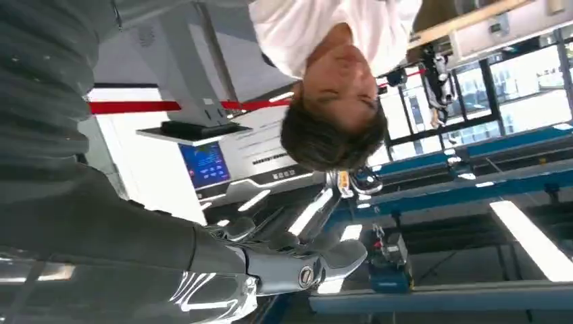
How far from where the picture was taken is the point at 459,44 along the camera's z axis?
237.8 cm
